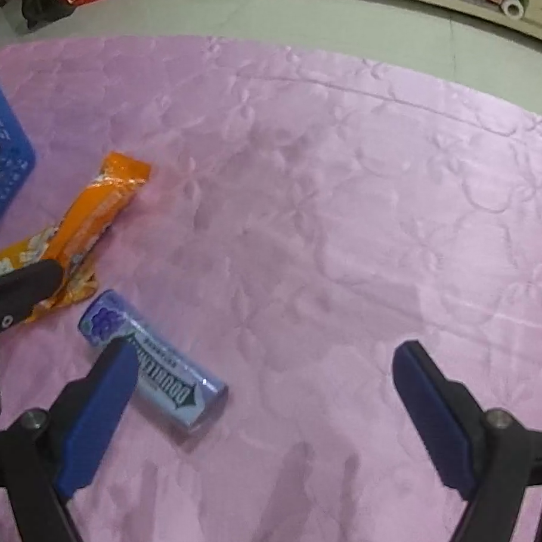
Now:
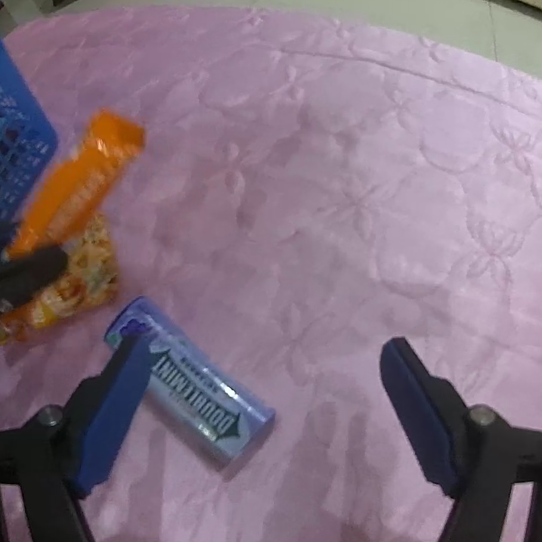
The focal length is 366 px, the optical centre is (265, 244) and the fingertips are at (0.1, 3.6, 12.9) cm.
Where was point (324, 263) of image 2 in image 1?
[269, 256]
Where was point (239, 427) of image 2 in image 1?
[195, 397]
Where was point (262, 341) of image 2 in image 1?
[216, 323]
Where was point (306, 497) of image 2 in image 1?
[263, 467]
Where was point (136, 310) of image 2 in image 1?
[106, 300]
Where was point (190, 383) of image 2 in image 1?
[152, 360]
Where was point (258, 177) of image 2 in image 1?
[214, 186]
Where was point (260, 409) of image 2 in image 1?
[213, 382]
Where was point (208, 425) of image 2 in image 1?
[168, 396]
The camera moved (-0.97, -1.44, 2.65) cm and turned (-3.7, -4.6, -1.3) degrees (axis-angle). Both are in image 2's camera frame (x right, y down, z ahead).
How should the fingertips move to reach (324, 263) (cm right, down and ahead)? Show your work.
Match in image 1: (269, 256)
Lens distortion: small
Corrected for the turn = (269, 256) rotated by (3.7, 4.6, 1.3) degrees = (298, 233)
Disparity in y = 233 - 263 = -30 px
Pixels from centre = 233 - 244 = -11 px
Depth = (focal length * move down - pixels from centre * move ahead) / disparity = (366 * (-1.44) - (-11) * 2.65) / (-30) = (-527.04 - (-29.15)) / (-30) = -497.89 / (-30) = 16.6 cm
Right of the camera = (x - centre x) * depth / focal length = (324 - 265) * 16.6 / 366 = 2.7 cm
Down from the camera = (y - centre y) * depth / focal length = (263 - 244) * 16.6 / 366 = 0.9 cm
From the fingertips = (right, down, depth) - fingertips = (2.7, 0.9, 16.6) - (0.1, 3.6, 12.9) = (2.6, -2.7, 3.7) cm
Between the fingers? no
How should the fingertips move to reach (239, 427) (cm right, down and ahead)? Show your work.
Match in image 1: (195, 397)
Lens distortion: too large to triangulate
Depth by eye: about 12.8 cm
Right of the camera: about -1.0 cm
Down from the camera: about 7.1 cm
From the fingertips = (right, down, depth) - fingertips = (-1.0, 7.1, 12.8) - (0.1, 3.6, 12.9) = (-1.1, 3.5, -0.1) cm
Between the fingers? no
